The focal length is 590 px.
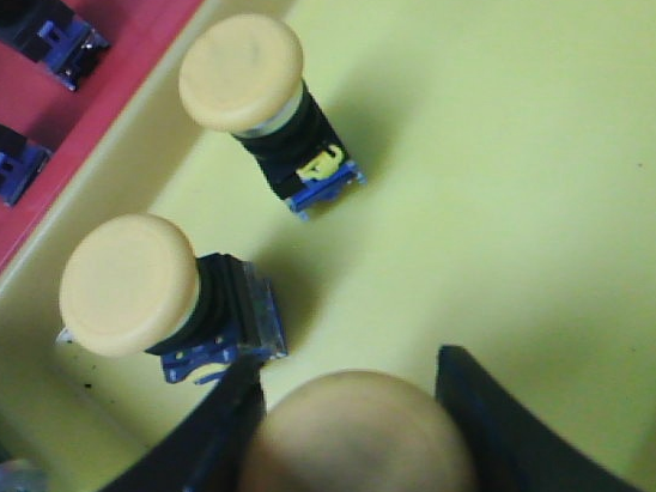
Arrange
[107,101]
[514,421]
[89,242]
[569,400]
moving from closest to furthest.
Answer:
[514,421], [89,242], [569,400], [107,101]

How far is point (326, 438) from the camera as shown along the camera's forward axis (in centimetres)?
9.0

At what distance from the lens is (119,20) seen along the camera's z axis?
0.981 ft

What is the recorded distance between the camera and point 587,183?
0.204m

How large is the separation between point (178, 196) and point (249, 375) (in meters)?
0.162

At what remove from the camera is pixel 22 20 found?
0.254m

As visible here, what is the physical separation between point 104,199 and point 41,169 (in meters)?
0.043

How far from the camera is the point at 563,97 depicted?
21.6 centimetres

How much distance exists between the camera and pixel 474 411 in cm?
8.9

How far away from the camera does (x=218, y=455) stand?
0.081 meters

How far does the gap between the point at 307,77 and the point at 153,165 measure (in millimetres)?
75

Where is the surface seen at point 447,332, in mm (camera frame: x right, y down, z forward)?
(41, 30, 204)

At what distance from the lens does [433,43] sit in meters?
0.240

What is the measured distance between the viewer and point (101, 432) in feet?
0.727

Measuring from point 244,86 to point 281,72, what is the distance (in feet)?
0.036

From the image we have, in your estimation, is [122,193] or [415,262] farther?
[122,193]

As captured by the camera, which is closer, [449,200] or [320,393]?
[320,393]

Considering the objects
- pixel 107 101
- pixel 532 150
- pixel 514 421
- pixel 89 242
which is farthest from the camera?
pixel 107 101

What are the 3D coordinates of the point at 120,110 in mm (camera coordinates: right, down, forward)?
(-82, -54, 237)

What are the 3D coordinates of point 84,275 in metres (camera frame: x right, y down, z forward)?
(-0.064, 0.008, 0.159)

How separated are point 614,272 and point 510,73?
8.5 centimetres

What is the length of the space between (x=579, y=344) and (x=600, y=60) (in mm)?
105

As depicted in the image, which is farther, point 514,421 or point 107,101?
point 107,101
